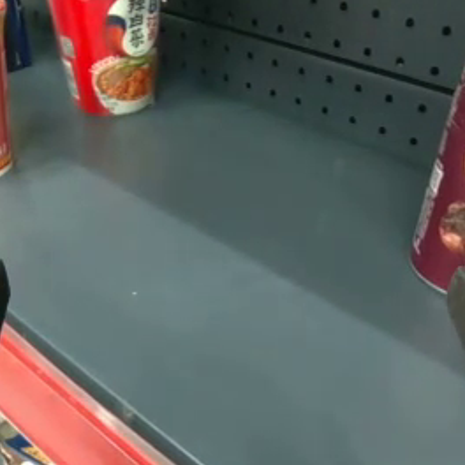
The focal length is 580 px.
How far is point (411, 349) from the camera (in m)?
0.281
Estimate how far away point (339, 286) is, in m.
0.316
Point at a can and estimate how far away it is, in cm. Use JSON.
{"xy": [106, 11], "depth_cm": 40.4}
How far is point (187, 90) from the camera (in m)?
0.503
